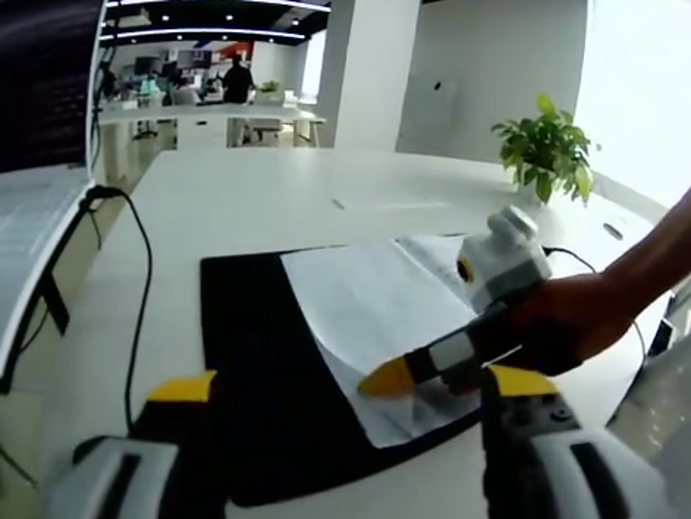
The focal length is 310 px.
Looking at the surface at (420,409) and the surface at (555,31), the one further back is the surface at (555,31).
Looking at the surface at (370,178) and the surface at (470,104), the one further back is the surface at (470,104).
Looking at the surface at (379,134) and the surface at (179,25), the one further back is the surface at (179,25).
